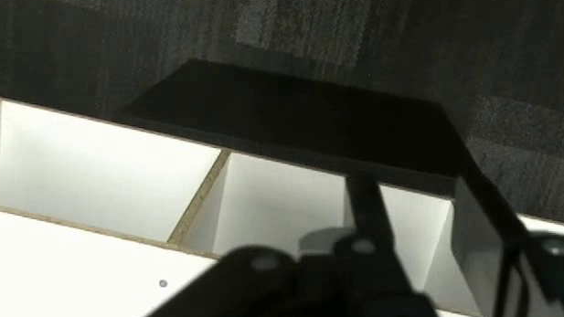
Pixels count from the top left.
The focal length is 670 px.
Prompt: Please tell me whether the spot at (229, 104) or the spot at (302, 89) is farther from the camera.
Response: The spot at (302, 89)

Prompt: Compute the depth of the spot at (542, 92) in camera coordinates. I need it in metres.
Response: 1.29 metres

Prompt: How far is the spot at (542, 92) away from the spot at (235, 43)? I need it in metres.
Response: 0.61 metres

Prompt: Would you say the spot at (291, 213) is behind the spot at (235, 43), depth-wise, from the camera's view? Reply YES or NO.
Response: NO

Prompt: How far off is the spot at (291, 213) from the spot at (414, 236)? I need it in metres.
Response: 0.16 metres

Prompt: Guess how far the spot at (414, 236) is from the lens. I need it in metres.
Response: 0.86 metres

